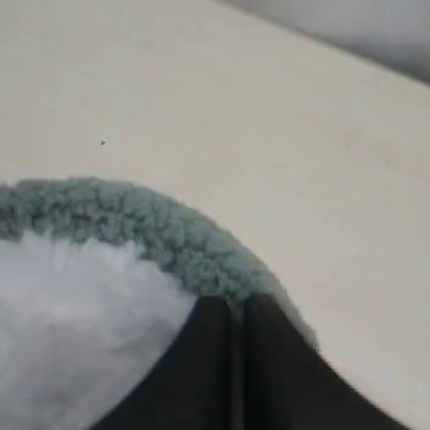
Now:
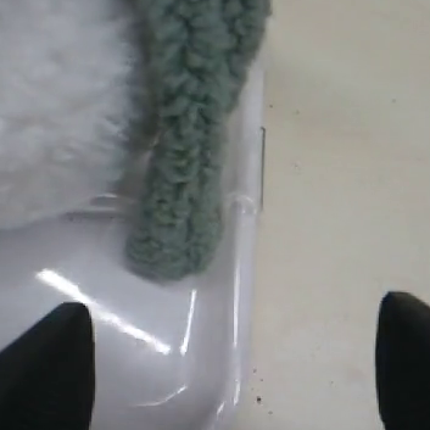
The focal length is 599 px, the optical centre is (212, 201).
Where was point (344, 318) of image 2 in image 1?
out of view
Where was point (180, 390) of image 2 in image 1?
out of view
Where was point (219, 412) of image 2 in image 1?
out of view
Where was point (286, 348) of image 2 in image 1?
out of view
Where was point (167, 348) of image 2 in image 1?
out of view
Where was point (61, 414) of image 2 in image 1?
on the gripper
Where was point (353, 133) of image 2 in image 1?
out of view
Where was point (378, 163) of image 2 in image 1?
out of view
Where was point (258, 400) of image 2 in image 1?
out of view
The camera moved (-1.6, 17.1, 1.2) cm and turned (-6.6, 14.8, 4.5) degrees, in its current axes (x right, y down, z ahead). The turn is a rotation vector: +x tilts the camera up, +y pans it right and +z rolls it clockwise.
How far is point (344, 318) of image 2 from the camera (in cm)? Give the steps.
In image 1: out of view, so can't triangulate
Depth by eye ~ 23.8 cm
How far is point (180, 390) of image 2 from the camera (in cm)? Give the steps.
In image 1: out of view, so can't triangulate
Depth by eye ~ 21.7 cm
